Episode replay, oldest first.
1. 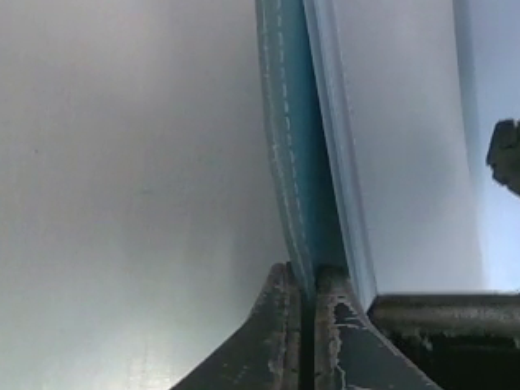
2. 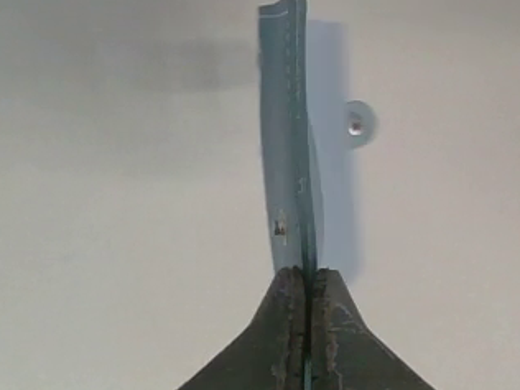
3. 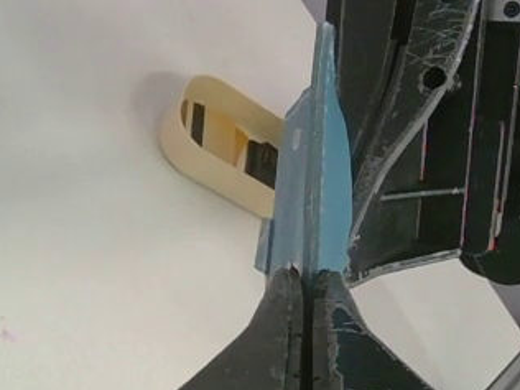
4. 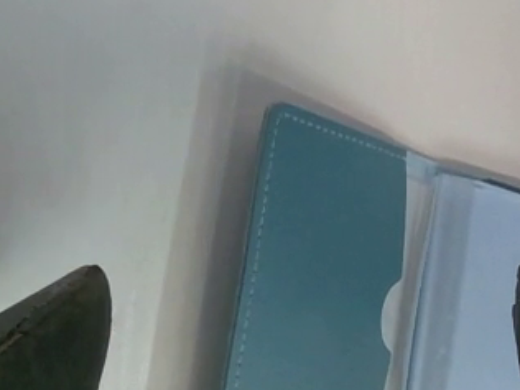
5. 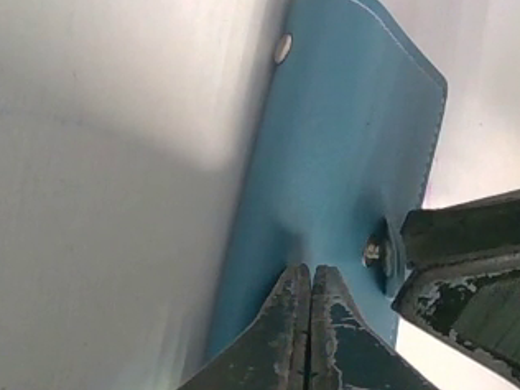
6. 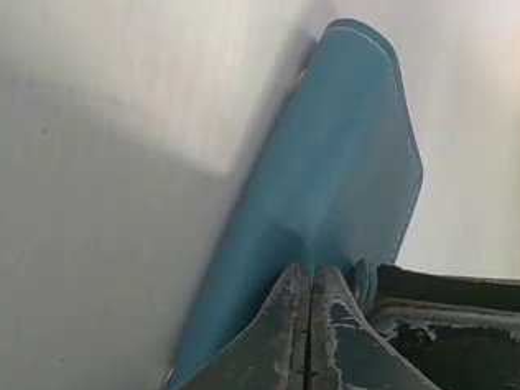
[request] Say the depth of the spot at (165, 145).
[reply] 5 inches.
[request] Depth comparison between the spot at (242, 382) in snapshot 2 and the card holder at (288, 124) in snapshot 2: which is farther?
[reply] The card holder at (288, 124) in snapshot 2.
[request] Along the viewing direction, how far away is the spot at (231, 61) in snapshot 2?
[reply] 15 inches.
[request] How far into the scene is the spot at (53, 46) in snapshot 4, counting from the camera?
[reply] 7 inches.
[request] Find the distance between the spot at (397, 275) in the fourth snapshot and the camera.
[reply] 8 inches.
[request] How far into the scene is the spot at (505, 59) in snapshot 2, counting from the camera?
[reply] 18 inches.
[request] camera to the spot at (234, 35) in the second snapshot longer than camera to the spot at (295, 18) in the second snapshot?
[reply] Yes.
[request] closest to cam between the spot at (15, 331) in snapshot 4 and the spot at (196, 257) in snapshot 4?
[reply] The spot at (15, 331) in snapshot 4.
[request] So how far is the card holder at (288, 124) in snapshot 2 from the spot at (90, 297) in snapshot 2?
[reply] 9 inches.
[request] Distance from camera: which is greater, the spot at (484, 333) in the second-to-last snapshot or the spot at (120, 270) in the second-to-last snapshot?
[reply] The spot at (484, 333) in the second-to-last snapshot.
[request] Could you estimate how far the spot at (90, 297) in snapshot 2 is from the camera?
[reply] 13 inches.
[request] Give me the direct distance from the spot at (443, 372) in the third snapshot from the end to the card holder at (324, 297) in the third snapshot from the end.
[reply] 2 inches.
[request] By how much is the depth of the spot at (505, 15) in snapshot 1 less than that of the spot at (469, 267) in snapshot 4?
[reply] 2 inches.
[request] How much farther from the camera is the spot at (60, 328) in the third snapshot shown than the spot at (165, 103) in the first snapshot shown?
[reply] 14 inches.
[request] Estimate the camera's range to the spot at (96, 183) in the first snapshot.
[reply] 6 inches.
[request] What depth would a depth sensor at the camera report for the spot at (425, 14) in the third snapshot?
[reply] 9 inches.
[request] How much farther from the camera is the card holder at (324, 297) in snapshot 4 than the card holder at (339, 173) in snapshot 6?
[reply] 2 inches.
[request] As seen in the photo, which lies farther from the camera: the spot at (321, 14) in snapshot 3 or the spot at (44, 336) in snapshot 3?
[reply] The spot at (321, 14) in snapshot 3.
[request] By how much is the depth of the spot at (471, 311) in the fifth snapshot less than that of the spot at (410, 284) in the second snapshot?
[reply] 10 inches.
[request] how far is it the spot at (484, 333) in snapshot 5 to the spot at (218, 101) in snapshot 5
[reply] 3 inches.
